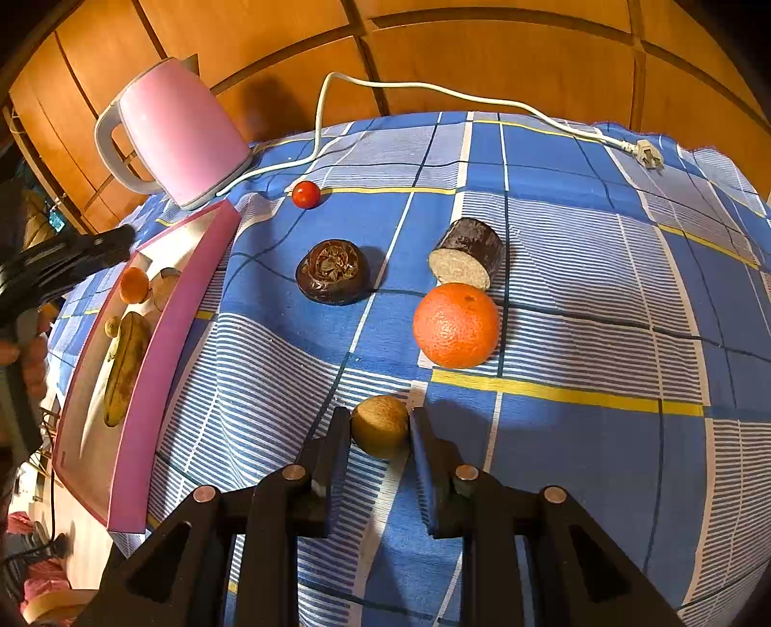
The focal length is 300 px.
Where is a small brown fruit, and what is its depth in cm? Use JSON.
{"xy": [379, 424], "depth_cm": 11.2}
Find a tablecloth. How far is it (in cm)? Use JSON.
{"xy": [603, 458], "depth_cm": 9.5}
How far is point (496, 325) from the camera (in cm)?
11.6
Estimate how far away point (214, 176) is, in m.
0.320
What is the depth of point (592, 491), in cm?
8.9
